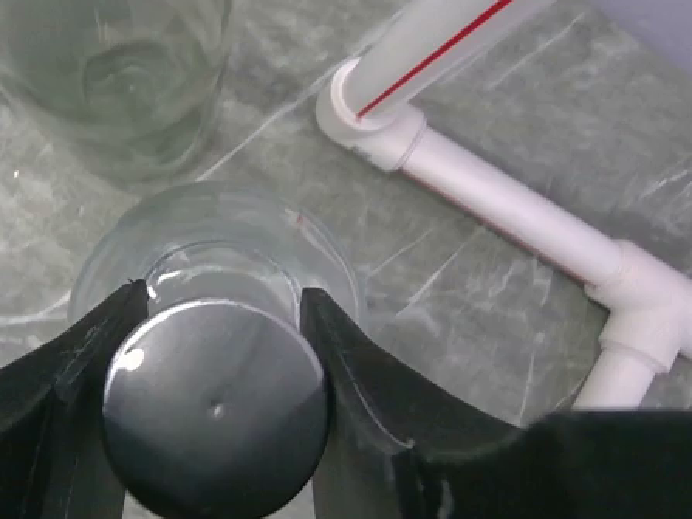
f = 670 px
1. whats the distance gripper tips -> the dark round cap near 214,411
5.3 centimeters
